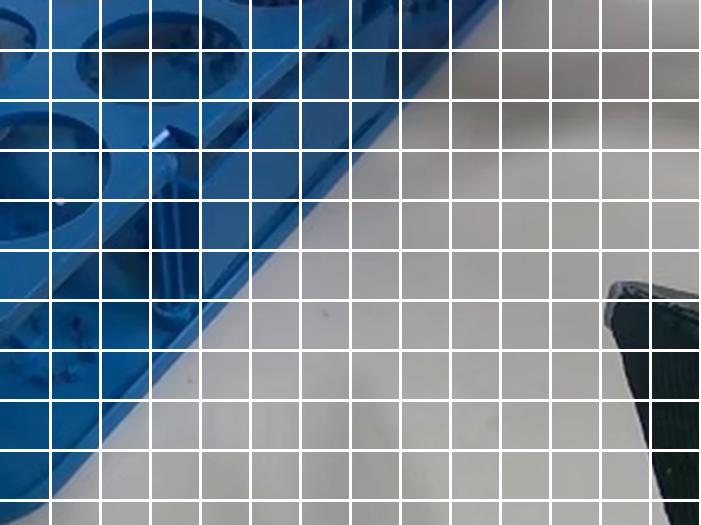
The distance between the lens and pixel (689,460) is 0.09 metres.
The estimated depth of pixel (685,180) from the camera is 0.22 metres.
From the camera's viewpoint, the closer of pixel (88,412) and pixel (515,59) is pixel (88,412).
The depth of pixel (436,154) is 0.22 metres.
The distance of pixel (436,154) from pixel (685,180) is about 0.05 metres.
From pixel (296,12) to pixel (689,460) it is 0.10 metres.
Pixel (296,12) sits 0.17 metres from the camera.
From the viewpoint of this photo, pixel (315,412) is 0.17 metres away.
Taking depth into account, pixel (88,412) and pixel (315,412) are 0.04 metres apart.
